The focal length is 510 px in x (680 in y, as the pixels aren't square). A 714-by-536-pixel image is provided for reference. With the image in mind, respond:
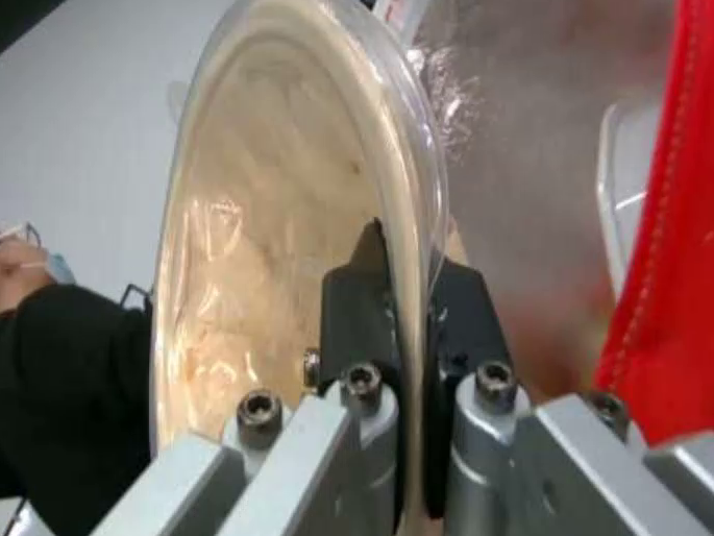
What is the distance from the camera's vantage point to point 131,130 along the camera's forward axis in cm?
330.4

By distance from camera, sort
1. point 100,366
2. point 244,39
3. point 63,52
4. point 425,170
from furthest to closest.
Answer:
point 63,52
point 100,366
point 244,39
point 425,170

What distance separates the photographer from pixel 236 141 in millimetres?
192

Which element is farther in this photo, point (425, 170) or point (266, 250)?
point (266, 250)

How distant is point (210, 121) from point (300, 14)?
70 mm

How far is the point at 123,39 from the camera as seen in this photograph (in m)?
3.606

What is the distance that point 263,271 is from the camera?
205 millimetres

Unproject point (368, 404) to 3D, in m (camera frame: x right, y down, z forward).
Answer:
(0.002, 0.018, 0.092)

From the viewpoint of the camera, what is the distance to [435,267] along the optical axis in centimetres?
12.0

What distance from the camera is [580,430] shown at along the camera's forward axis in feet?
0.256

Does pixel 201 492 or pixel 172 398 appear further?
pixel 172 398

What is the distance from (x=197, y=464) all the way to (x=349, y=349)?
35 mm

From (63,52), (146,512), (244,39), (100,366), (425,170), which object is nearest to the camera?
(146,512)

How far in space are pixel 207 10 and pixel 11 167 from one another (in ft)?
5.651

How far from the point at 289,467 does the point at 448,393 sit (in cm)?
3.8

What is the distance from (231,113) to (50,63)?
3.855 metres

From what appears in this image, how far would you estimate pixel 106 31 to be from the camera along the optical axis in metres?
3.588

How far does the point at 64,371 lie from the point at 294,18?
2.289 feet

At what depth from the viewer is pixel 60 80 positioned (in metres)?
3.297

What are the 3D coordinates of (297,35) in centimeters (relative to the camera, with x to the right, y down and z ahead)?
(-1.7, -4.9, 14.1)

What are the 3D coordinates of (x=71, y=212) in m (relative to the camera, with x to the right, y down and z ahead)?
(-1.678, -0.246, 2.932)

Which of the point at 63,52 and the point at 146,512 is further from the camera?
the point at 63,52

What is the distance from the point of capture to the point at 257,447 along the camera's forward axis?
0.090 m
